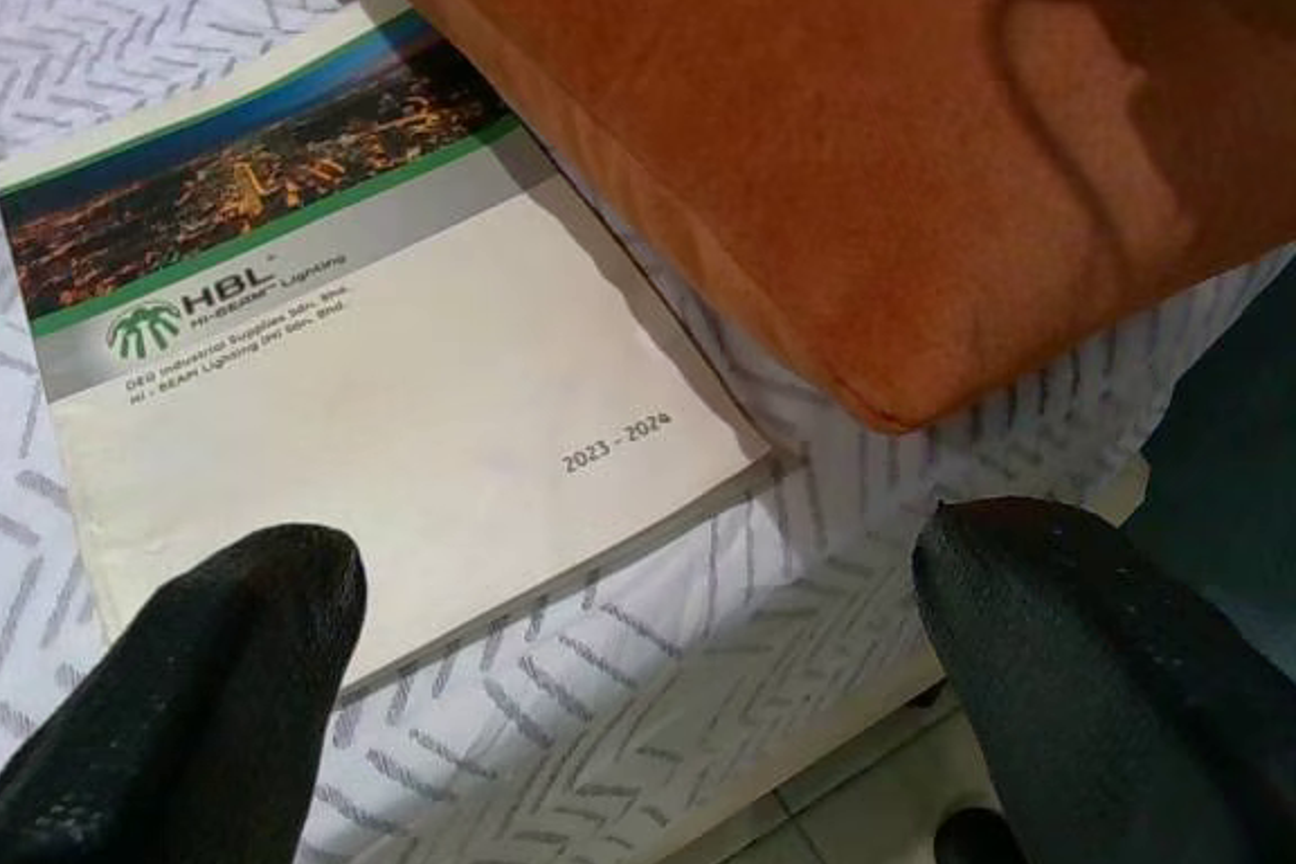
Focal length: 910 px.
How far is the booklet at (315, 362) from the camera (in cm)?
31.1
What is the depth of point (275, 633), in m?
0.078
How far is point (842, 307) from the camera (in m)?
0.199
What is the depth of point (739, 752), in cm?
37.6
